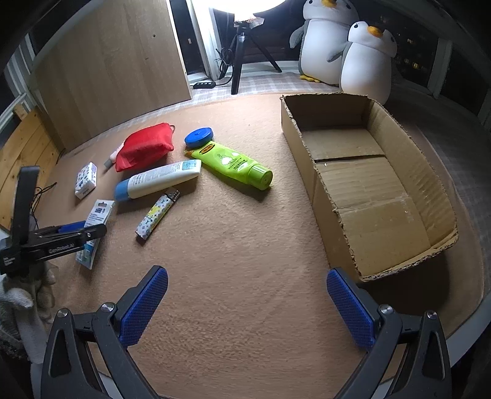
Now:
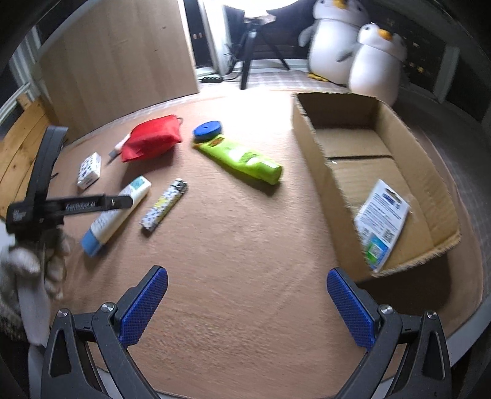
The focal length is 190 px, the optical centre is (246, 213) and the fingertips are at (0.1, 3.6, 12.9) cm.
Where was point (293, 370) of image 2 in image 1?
[286, 374]
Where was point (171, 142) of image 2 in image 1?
[163, 150]
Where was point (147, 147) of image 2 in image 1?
[140, 156]
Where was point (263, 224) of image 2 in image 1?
[254, 230]
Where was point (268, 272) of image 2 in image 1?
[259, 277]
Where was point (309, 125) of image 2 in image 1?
[296, 128]
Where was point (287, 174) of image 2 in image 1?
[278, 179]
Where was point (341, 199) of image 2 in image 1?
[329, 202]
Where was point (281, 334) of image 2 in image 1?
[273, 339]
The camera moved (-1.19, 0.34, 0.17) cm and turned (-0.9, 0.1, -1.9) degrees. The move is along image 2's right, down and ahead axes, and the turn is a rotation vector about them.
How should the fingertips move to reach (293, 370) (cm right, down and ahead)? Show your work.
Same point in image 1: (286, 374)
Lens distortion: too large to triangulate
Estimated depth ≈ 13.6 cm
Right of the camera ≈ 4.7 cm
Down from the camera ≈ 15.7 cm
From the fingertips = (right, down, depth) - fingertips = (4.7, 15.7, 13.6) - (0.1, 3.6, 12.9) = (4.6, 12.1, 0.7) cm
If I closed now, would that point be between the fingertips? no
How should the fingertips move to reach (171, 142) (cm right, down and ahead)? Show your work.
Same point in image 1: (163, 150)
Lens distortion: too large to triangulate
Estimated depth ≈ 25.9 cm
Right of the camera ≈ -11.4 cm
Down from the camera ≈ -10.8 cm
From the fingertips = (right, down, depth) - fingertips = (-11.4, -10.8, 25.9) - (0.1, 3.6, 12.9) = (-11.5, -14.4, 13.0) cm
If I closed now, would that point be between the fingertips? no
